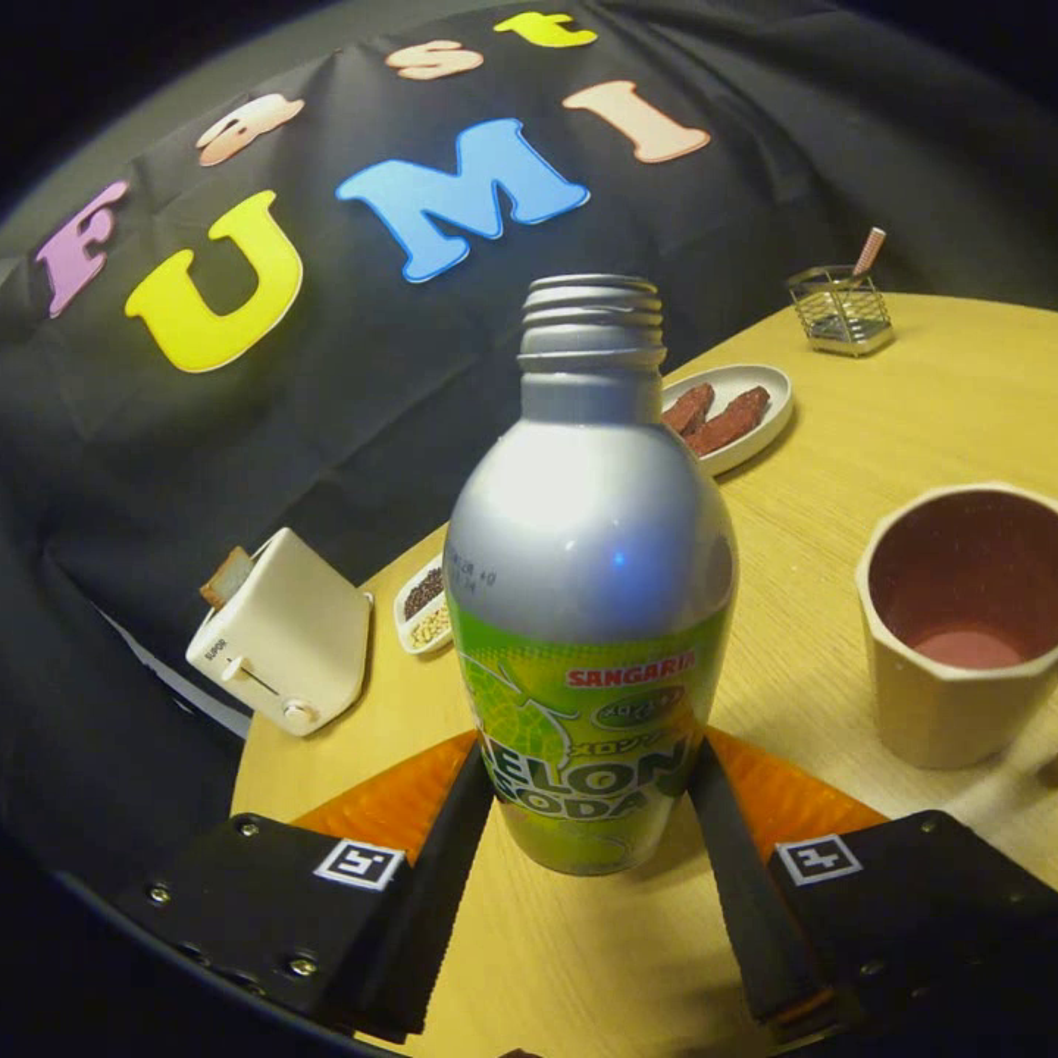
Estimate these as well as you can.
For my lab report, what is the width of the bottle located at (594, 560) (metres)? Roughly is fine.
0.05 metres.

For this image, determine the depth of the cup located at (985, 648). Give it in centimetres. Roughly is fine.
14 centimetres.

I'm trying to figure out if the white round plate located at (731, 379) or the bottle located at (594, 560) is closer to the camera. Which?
The bottle.

